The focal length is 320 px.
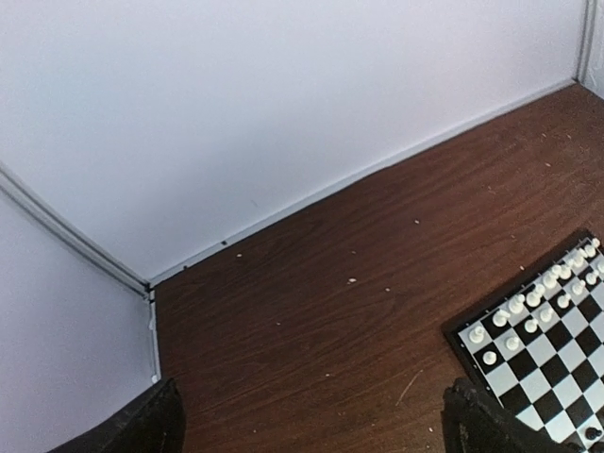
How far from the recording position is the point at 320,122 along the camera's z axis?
0.491 m

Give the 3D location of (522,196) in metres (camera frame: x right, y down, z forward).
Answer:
(0.346, -0.063, 0.440)

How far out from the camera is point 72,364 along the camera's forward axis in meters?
0.344

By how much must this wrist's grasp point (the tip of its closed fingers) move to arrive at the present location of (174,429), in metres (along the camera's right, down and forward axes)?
(-0.046, 0.010, -0.009)

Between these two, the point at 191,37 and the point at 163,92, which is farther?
the point at 163,92

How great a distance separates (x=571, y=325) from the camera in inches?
11.76

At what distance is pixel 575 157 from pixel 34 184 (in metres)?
0.939

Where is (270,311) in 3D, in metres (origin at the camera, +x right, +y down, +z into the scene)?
(-0.062, 0.117, 0.479)

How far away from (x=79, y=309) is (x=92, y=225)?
14.9 cm

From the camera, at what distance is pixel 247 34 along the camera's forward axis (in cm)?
35.6

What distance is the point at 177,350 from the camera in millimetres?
490

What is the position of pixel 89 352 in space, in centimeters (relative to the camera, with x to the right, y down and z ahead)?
(-34.3, 18.1, 38.9)

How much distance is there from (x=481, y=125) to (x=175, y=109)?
561 millimetres

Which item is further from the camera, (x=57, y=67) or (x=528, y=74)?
(x=528, y=74)

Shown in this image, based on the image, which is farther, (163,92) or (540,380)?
(163,92)

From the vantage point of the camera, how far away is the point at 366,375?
0.379 m

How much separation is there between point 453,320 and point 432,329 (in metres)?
0.031

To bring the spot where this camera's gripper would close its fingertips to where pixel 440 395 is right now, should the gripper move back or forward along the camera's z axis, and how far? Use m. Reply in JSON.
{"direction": "forward", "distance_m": 0.239}

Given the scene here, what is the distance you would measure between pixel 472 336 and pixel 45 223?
0.653 metres

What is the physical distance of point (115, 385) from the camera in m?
0.405

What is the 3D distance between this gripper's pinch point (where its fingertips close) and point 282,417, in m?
0.345

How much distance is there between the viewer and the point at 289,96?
1.454 ft

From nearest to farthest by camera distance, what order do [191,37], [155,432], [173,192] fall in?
1. [155,432]
2. [191,37]
3. [173,192]

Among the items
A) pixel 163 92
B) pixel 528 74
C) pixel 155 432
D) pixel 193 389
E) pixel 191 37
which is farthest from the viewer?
pixel 528 74

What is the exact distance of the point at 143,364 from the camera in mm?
496

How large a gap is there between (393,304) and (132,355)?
452 mm

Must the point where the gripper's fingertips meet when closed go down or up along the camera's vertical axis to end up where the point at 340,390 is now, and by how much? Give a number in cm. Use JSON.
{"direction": "down", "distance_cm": 14.7}
